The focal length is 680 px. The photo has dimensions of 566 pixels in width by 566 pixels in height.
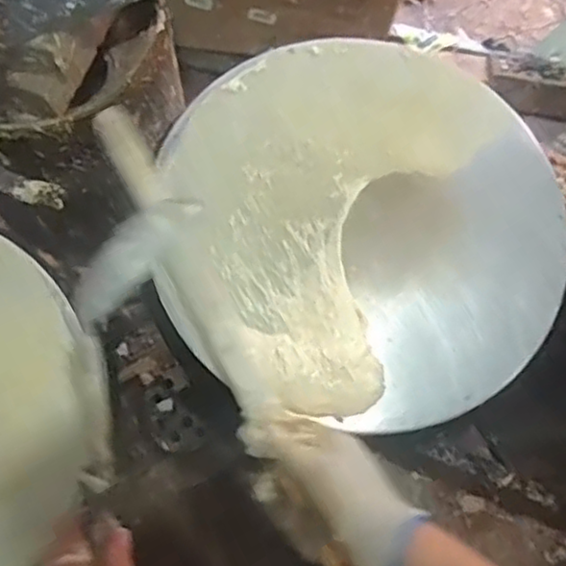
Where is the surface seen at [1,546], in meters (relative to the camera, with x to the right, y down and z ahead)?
(-0.218, 0.203, 0.522)

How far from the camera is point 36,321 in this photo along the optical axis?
585 millimetres

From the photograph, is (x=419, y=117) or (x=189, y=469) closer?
(x=419, y=117)

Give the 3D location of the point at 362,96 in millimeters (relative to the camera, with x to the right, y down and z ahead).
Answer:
(79, -184, 676)

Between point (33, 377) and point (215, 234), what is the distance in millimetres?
202

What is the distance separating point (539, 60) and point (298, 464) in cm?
136.8

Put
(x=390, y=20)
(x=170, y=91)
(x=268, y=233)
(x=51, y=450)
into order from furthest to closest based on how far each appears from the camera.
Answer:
(x=390, y=20), (x=170, y=91), (x=268, y=233), (x=51, y=450)

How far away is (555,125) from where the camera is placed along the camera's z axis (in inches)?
64.17

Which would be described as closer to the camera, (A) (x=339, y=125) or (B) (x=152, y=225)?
(B) (x=152, y=225)

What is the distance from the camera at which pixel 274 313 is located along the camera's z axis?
0.608 m

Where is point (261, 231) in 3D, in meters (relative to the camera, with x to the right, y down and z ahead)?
(-0.020, -0.048, 0.629)

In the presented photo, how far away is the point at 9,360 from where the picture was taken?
57.1cm

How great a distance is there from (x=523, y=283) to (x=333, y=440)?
0.243 m

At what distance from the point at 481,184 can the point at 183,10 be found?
118.3 cm

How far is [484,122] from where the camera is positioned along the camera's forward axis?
0.674 meters

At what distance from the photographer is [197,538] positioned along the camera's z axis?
4.256 feet

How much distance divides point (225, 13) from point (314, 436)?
1.334 m

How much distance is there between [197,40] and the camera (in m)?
1.655

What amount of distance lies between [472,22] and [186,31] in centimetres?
77.0

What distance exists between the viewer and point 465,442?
118.2 centimetres

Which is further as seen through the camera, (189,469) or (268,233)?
(189,469)

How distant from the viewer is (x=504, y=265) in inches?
25.17

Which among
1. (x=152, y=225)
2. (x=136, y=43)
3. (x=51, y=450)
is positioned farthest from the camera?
(x=136, y=43)
